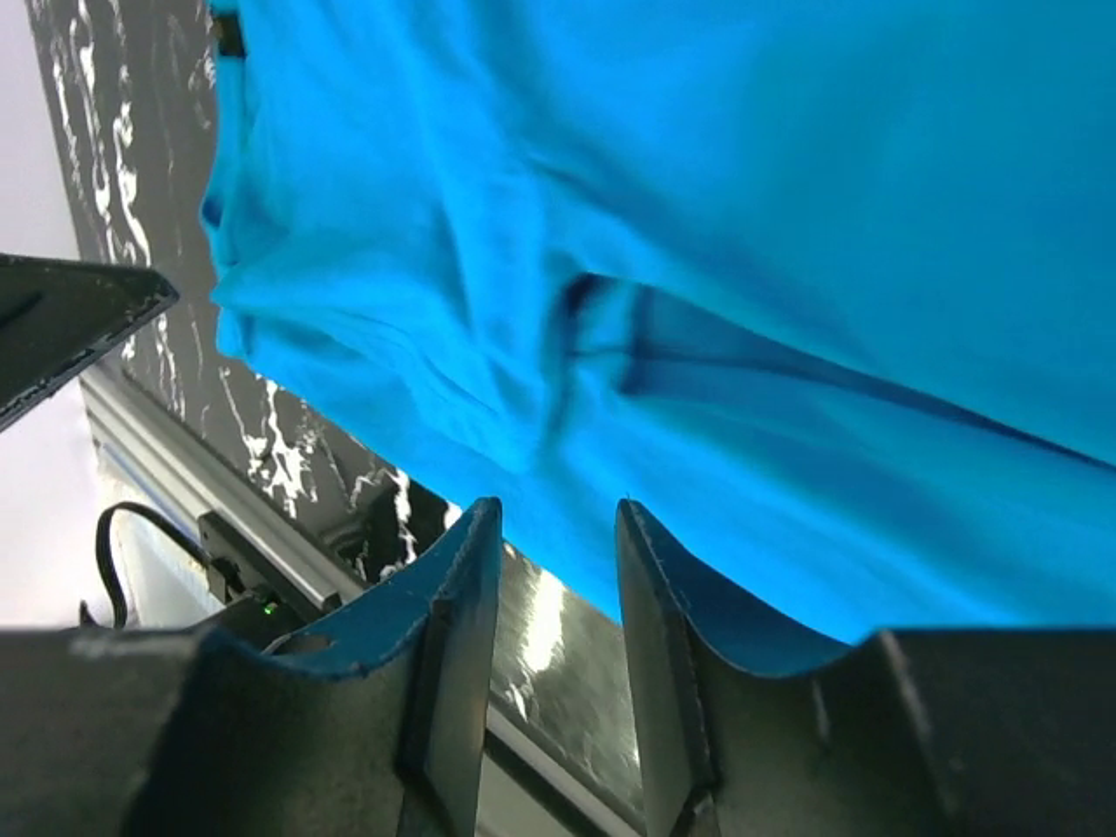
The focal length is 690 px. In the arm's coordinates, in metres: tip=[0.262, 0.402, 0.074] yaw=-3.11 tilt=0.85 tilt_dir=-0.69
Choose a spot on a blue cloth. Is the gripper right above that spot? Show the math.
Blue cloth: at (757, 269)
Where the gripper would land: (669, 454)
Offset right in the picture ≈ 0.020 m
Offset up in the picture ≈ 0.049 m
Picture right, in the arm's axes = (cos(yaw), sin(yaw)) = (cos(-3.11), sin(-3.11)) = (-1.000, -0.032)
Picture up, in the arm's axes = (-sin(yaw), cos(yaw)) = (0.032, -1.000)
Move = offset right × picture right + offset up × picture up = 0.020 × (-1.000, -0.032) + 0.049 × (0.032, -1.000) = (-0.018, -0.050) m
New position = tip + move = (0.262, 0.402) + (-0.018, -0.050) = (0.244, 0.352) m
Distance to move = √((-0.018)² + (-0.050)²) = 0.053 m
Lined up (within 0.02 m)? 0.053 ≥ 0.02, so no
